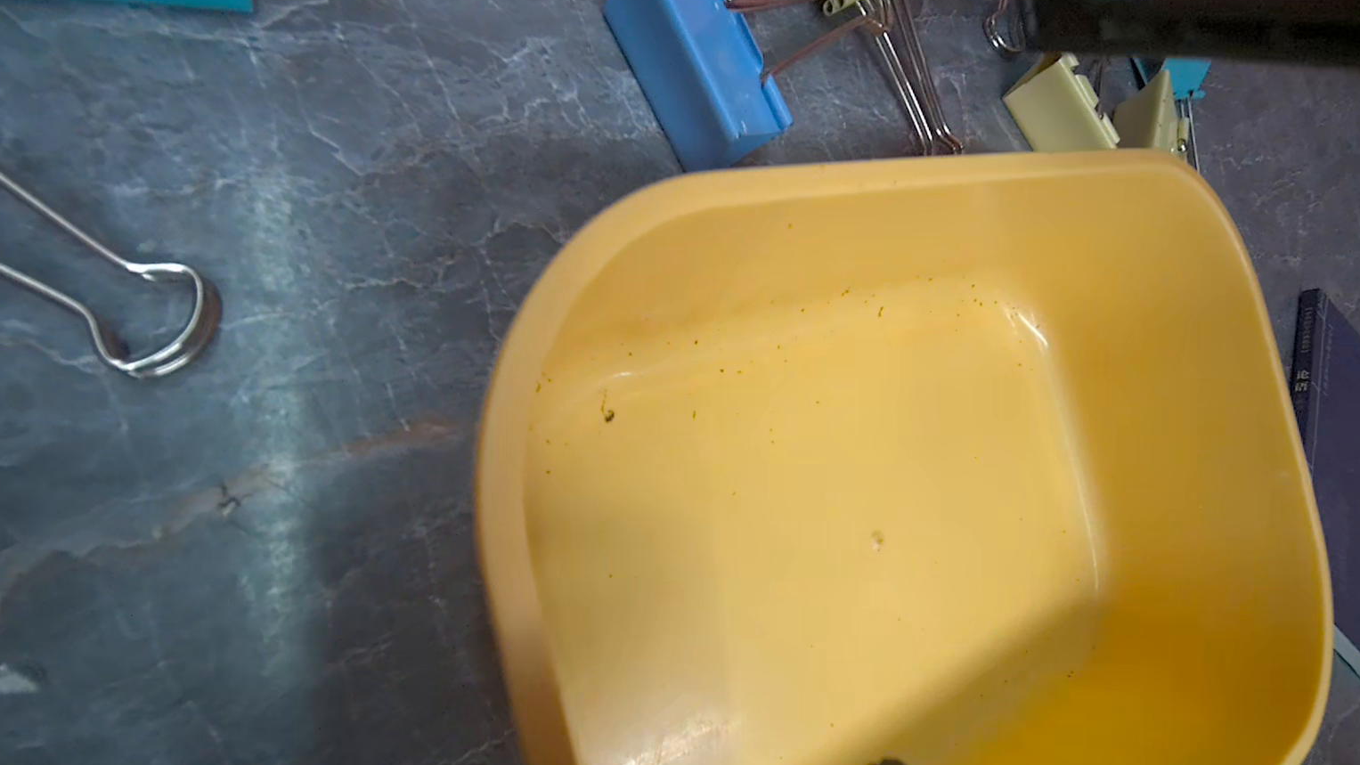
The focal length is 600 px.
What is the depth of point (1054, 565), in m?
0.228
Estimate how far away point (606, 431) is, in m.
0.152
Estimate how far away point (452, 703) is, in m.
0.131
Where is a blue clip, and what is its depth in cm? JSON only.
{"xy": [687, 43], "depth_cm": 15.1}
